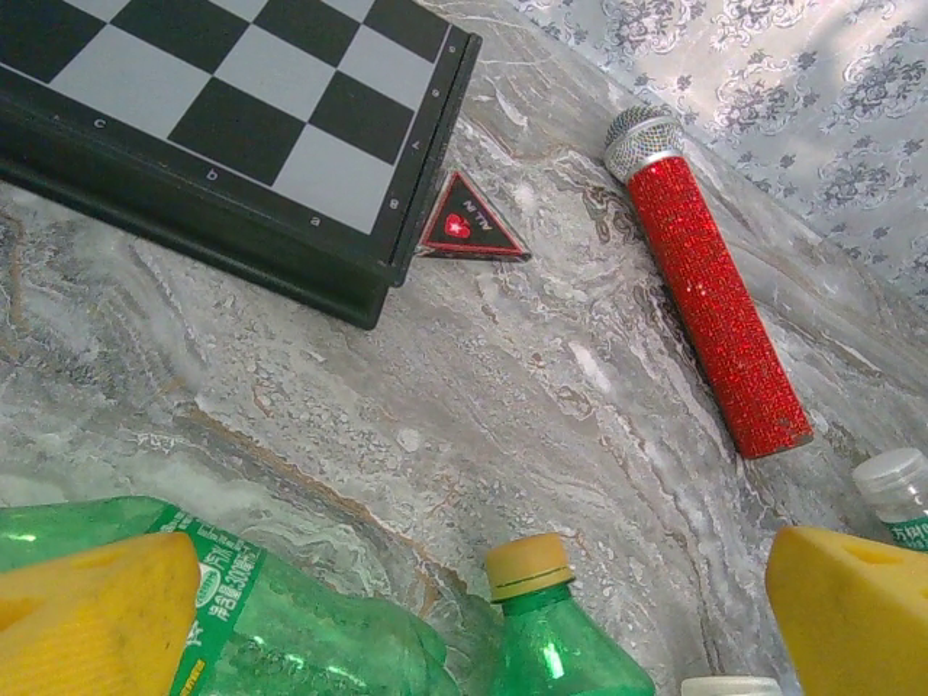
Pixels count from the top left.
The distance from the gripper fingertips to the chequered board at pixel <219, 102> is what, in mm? 211 mm.
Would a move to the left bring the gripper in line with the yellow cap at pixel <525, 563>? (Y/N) N.
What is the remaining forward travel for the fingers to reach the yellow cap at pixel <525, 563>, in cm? 8.0 cm.
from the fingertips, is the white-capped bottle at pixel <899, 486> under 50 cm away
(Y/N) Y.
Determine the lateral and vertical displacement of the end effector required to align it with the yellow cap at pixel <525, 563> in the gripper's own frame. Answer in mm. Right 17 mm and down 83 mm.
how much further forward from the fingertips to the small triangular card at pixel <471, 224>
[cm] 23.3 cm.
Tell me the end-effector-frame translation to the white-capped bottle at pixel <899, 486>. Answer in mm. Right 242 mm, down 138 mm and forward 191 mm.
